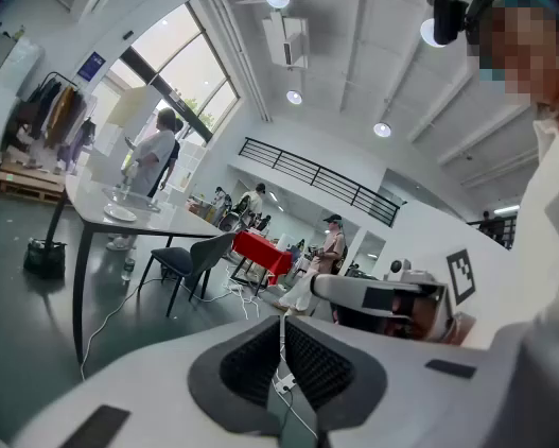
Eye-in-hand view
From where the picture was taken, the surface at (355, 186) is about 5.08 metres away.
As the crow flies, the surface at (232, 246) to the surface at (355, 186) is 4.65 metres.
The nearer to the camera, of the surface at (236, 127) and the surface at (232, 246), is the surface at (232, 246).
